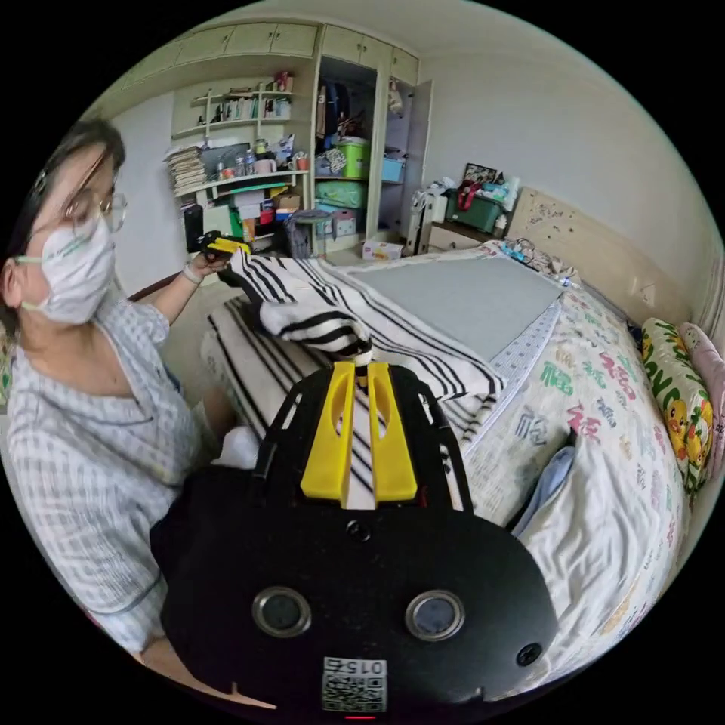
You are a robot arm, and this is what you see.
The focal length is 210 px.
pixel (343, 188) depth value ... 210.1 centimeters
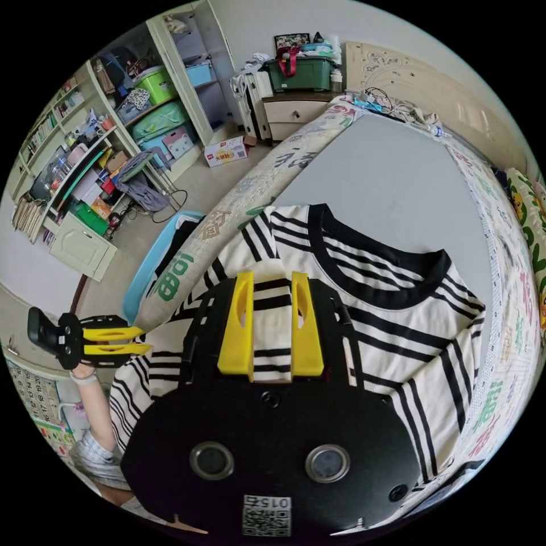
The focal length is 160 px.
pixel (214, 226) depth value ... 33.7 centimeters
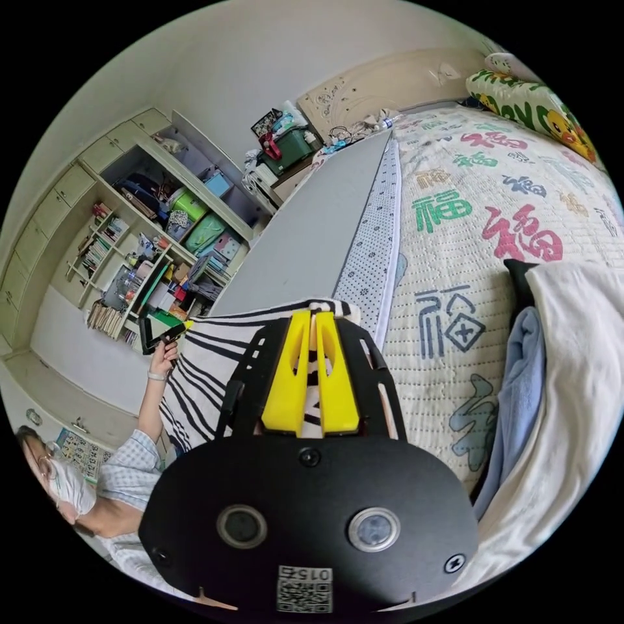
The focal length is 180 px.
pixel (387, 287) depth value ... 24.5 centimeters
